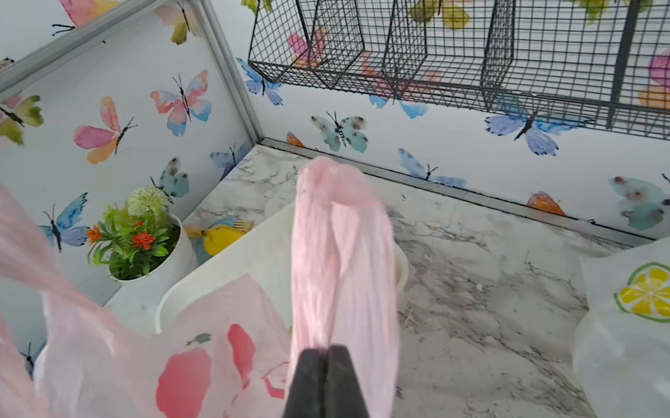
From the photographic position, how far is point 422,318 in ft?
1.89

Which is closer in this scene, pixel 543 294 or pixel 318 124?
pixel 543 294

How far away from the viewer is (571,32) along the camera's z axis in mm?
439

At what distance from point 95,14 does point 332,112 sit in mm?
468

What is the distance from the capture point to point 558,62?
0.47 meters

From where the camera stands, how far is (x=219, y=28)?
0.77 meters

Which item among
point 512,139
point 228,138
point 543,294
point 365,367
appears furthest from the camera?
point 228,138

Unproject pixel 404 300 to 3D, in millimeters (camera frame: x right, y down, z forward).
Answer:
(104, 124, 599)

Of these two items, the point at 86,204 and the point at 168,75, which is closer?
the point at 86,204

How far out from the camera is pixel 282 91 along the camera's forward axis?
0.82 m

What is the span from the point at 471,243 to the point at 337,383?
0.60 meters

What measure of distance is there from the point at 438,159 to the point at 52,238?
0.72m

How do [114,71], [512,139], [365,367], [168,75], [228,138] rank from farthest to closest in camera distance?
[228,138] > [168,75] > [114,71] > [512,139] > [365,367]

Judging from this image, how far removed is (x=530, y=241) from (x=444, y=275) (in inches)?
5.71

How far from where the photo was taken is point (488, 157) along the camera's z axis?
25.66 inches

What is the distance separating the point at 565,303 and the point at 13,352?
60.1 centimetres

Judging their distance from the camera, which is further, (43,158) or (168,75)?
(168,75)

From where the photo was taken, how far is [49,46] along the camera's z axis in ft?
1.73

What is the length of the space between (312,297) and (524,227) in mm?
617

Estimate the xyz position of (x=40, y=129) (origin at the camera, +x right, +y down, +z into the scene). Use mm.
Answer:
(-495, -125, 590)

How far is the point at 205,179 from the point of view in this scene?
903mm

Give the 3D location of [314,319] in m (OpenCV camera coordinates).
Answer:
(-0.005, 0.025, 0.100)

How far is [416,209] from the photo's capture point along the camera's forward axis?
0.70 meters
